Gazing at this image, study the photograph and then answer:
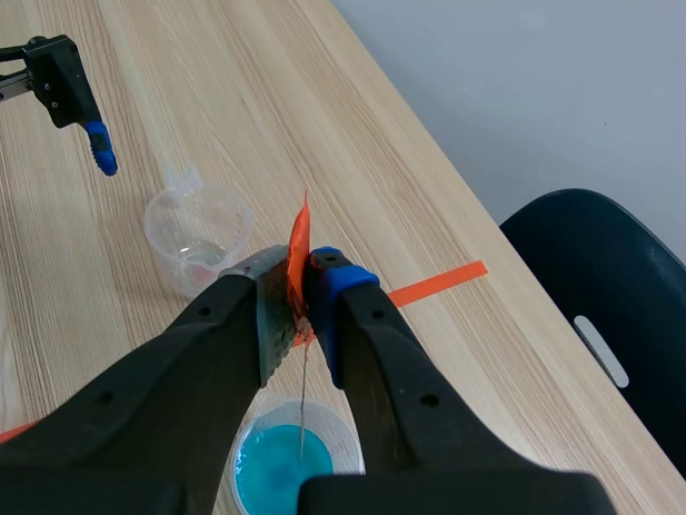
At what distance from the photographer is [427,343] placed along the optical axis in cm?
48.2

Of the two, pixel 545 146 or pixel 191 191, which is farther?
pixel 545 146

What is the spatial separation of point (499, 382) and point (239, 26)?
65.2cm

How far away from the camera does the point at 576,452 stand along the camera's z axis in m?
0.457

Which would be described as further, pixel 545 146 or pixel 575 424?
pixel 545 146

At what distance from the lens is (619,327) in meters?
0.573

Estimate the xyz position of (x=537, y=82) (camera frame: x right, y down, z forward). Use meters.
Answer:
(0.410, -0.368, 0.904)

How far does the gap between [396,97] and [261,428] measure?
21.26 inches

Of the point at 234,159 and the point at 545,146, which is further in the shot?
the point at 545,146

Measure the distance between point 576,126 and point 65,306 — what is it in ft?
3.369

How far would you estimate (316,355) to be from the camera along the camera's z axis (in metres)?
0.442

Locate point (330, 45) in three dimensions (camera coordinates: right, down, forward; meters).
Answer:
(-0.021, -0.358, 0.728)

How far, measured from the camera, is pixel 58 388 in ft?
1.217

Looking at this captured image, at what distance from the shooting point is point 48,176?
1.554ft

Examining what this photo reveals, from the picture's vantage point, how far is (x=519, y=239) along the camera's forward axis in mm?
643

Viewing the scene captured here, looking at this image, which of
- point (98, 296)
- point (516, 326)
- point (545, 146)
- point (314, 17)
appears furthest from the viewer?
point (545, 146)

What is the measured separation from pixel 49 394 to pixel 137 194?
0.225m

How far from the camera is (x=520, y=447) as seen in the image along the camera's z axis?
44.5cm

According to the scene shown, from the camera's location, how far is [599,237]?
0.577 meters

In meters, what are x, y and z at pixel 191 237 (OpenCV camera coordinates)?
(-0.166, -0.022, 0.478)

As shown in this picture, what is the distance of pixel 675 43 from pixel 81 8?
1.017 m

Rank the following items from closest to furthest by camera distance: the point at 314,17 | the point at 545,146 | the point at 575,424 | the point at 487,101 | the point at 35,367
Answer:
the point at 35,367 → the point at 575,424 → the point at 314,17 → the point at 487,101 → the point at 545,146

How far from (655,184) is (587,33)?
0.475m
